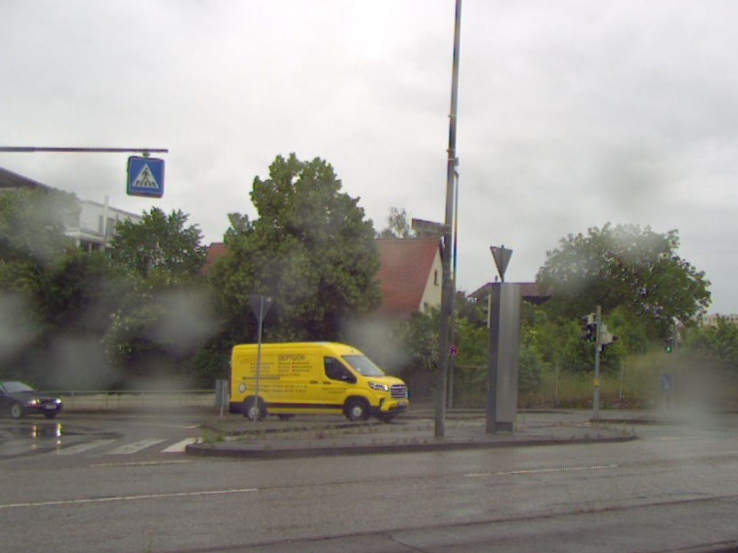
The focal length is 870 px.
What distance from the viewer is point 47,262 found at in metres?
45.8

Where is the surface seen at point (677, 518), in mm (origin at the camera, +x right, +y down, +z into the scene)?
(2594, 1960, 7298)

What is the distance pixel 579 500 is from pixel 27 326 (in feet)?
136

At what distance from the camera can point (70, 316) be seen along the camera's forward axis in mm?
44537

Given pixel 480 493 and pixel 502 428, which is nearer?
pixel 480 493

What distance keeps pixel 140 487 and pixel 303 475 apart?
7.20 ft

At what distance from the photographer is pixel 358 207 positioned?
4319 cm

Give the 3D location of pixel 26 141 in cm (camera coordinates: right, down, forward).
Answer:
(-778, -293, 1991)

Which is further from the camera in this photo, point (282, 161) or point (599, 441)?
point (282, 161)

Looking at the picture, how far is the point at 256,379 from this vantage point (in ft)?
91.0

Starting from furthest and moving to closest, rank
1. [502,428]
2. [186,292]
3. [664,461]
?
1. [186,292]
2. [502,428]
3. [664,461]

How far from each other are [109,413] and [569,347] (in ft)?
75.9

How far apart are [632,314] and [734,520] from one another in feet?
226

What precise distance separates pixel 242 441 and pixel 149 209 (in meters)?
52.6

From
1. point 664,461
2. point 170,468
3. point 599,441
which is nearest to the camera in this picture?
point 170,468

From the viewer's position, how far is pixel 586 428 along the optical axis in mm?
17595

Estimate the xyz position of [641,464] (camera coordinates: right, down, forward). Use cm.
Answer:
(387, 257, 1237)

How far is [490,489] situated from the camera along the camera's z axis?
378 inches

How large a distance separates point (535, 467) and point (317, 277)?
28.3 meters

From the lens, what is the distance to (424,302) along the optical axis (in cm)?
5211

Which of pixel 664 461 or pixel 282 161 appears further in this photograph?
pixel 282 161

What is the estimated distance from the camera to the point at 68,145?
788 inches

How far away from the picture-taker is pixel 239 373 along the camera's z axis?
28018 mm
